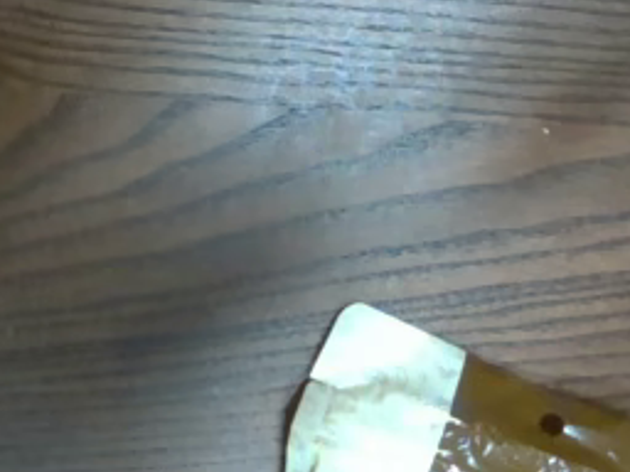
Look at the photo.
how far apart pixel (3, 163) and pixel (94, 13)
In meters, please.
approx 0.050 m
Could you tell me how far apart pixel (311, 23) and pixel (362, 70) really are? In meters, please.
About 0.020 m, straight-line.
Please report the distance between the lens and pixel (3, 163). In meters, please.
Estimated at 0.226 m.
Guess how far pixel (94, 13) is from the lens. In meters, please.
Estimated at 0.222 m.
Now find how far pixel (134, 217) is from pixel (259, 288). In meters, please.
roughly 0.044 m
